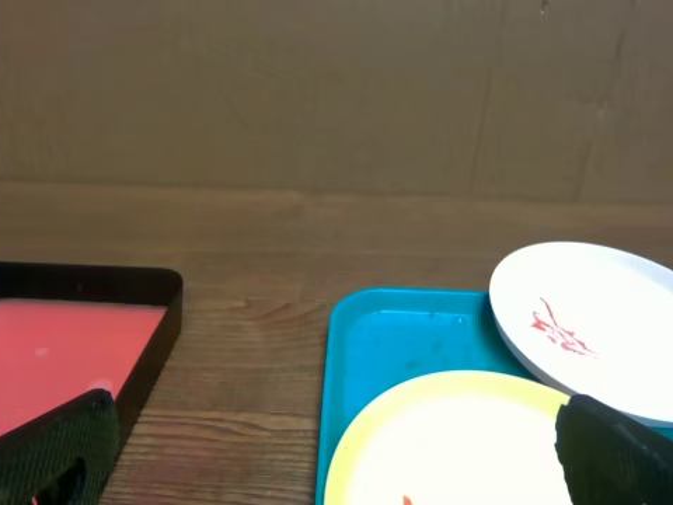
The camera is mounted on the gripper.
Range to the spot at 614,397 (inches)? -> Approximately 12.0 in.
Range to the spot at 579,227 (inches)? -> Approximately 21.4 in.
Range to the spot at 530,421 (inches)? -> Approximately 11.3 in.
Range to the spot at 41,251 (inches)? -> Approximately 18.3 in.
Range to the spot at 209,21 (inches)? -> Approximately 20.8 in.
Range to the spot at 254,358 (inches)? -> Approximately 13.4 in.
